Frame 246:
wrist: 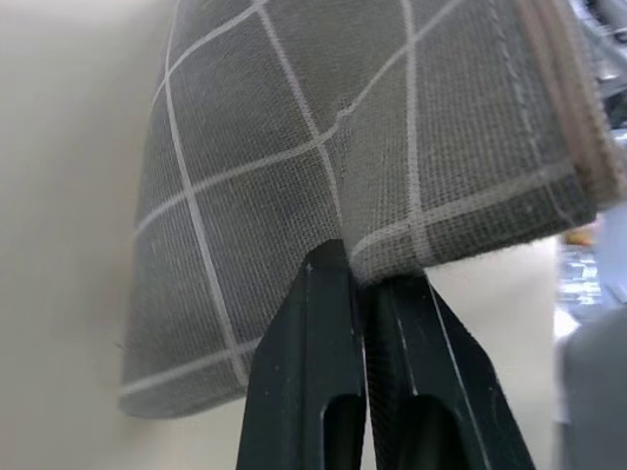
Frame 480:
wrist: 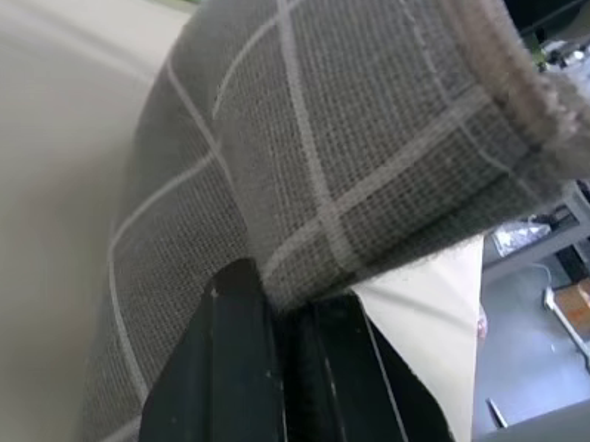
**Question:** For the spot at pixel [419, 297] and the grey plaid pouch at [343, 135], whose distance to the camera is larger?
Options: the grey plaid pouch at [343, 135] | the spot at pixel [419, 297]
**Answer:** the spot at pixel [419, 297]

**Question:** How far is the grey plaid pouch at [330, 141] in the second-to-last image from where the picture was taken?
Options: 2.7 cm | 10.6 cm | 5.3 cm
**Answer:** 10.6 cm

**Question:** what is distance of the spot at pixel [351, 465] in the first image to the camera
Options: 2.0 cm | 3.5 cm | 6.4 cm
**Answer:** 6.4 cm

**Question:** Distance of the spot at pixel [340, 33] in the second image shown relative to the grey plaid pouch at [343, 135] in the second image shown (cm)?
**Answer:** 1.9 cm

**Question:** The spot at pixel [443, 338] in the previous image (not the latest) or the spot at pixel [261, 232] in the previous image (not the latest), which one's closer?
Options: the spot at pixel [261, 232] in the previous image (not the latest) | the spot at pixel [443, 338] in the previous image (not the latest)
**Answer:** the spot at pixel [443, 338] in the previous image (not the latest)

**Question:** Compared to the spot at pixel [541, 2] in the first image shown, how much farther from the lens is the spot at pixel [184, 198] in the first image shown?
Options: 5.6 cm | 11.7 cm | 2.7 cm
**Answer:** 5.6 cm

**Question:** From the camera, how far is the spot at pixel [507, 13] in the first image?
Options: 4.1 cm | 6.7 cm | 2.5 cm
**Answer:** 6.7 cm

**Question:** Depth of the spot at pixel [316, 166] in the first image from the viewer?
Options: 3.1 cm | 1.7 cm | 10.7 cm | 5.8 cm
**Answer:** 10.7 cm

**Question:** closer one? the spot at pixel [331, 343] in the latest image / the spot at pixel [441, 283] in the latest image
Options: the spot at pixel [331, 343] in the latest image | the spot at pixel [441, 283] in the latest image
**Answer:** the spot at pixel [331, 343] in the latest image

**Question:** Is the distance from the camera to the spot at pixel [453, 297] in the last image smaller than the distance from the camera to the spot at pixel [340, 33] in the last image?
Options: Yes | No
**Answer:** No

